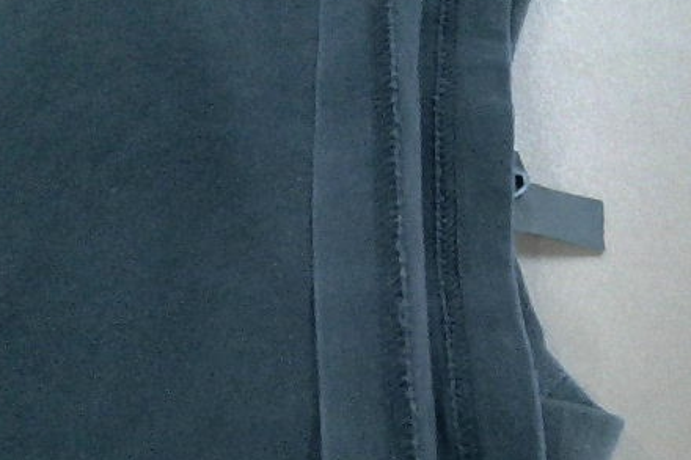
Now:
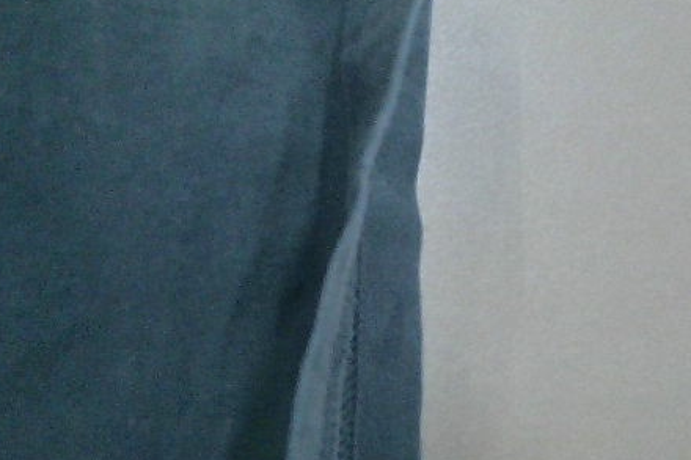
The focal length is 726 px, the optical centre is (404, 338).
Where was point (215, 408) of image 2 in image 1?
out of view
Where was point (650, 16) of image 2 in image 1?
out of view
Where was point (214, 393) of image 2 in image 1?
out of view
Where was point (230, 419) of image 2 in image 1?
out of view
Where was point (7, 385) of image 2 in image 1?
out of view
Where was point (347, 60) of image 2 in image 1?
out of view
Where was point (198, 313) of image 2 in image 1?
out of view
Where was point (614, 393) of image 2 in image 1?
out of view
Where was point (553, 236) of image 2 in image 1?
out of view
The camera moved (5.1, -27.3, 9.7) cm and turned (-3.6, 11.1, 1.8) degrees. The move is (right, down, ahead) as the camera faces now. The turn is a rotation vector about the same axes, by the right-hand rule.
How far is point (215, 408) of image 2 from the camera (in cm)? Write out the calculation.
Match in image 1: out of view, so can't triangulate
Depth ≈ 15.8 cm
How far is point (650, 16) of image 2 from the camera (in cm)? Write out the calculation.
Match in image 1: out of view, so can't triangulate
Depth ≈ 20.9 cm
